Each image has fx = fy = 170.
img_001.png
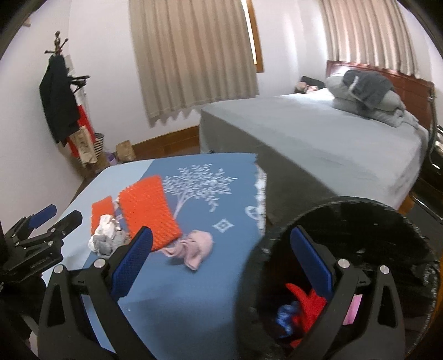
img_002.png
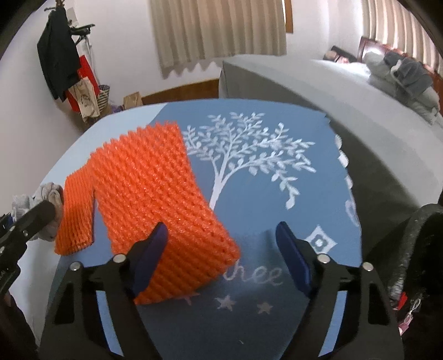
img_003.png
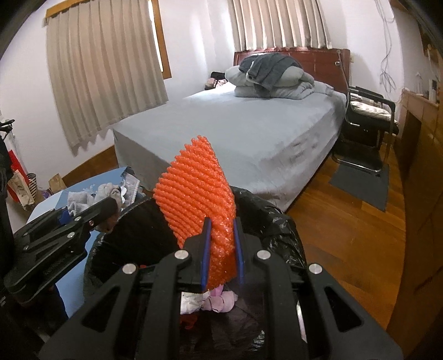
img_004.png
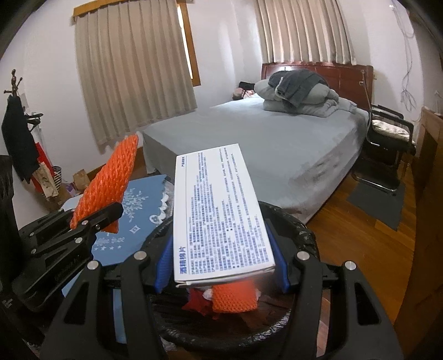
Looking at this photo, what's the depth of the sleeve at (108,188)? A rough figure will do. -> Roughly 14 cm.
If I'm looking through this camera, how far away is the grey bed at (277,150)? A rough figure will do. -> Approximately 72 cm.
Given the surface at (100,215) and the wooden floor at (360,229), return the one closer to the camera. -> The surface at (100,215) is the nearer one.
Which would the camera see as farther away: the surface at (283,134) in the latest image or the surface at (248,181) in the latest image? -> It's the surface at (283,134) in the latest image.
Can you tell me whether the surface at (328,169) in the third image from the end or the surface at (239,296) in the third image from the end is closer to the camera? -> The surface at (239,296) in the third image from the end is in front.
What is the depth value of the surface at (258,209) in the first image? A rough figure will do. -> The depth is 32 cm.
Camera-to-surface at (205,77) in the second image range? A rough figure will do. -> The surface at (205,77) in the second image sits about 175 cm away.
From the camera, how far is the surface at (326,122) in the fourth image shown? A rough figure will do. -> I'd estimate 100 cm.
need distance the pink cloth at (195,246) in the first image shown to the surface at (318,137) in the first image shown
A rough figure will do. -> Estimated: 67 cm.
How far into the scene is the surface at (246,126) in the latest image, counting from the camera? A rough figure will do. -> Depth: 109 cm.
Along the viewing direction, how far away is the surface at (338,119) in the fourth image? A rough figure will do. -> Roughly 108 cm.
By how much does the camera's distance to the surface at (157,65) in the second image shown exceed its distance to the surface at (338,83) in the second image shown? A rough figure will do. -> The surface at (157,65) in the second image shown is 88 cm farther back.
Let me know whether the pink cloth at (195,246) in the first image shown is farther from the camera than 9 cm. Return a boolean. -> True
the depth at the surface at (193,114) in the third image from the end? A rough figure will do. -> Somewhere near 29 cm.
